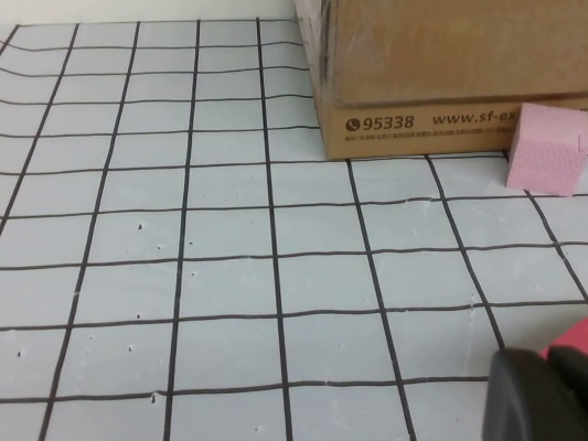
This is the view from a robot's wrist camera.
Query: Find the depth of pixel column 331, row 425. Round it.
Result: 26 centimetres
Query: farther from camera: pixel column 440, row 385 or pixel column 453, row 114?
Result: pixel column 453, row 114
Query: How far back from the lens is pixel column 354, row 432? Round it.
Result: 26 centimetres
Query: As seen in the photo, which lies farther from the camera: pixel column 574, row 24 or pixel column 335, row 369?
Result: pixel column 574, row 24
Query: From the viewpoint of this shot, is pixel column 278, row 2 under 73 centimetres away? Answer yes or no.
Result: yes
Query: Please compute the straight-line distance between pixel column 354, row 432 and pixel column 335, row 369. Round it.
Result: 3 centimetres
Query: How far do you reckon pixel column 278, row 2 is from pixel column 440, row 385? Round it.
Result: 38 centimetres
